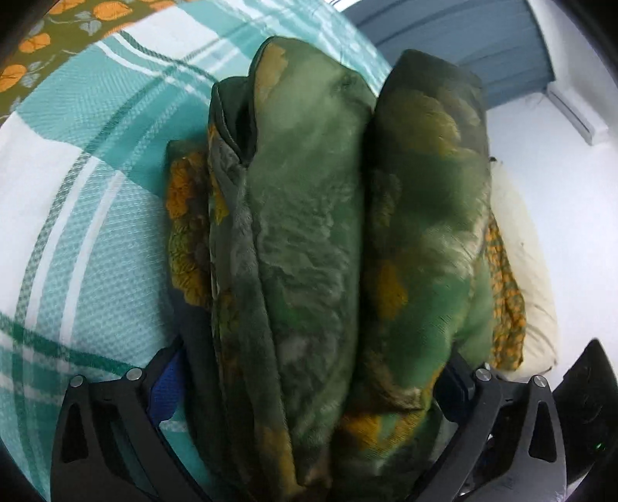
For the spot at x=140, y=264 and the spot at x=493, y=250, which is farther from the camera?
The spot at x=493, y=250
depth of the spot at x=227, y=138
7.1 cm
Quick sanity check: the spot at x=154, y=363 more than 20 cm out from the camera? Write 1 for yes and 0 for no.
0
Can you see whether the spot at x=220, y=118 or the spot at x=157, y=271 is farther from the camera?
The spot at x=157, y=271
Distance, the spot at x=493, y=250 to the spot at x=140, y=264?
145.2 cm
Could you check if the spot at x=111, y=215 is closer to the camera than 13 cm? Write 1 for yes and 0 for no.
1
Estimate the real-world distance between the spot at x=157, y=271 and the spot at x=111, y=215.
3.4 cm
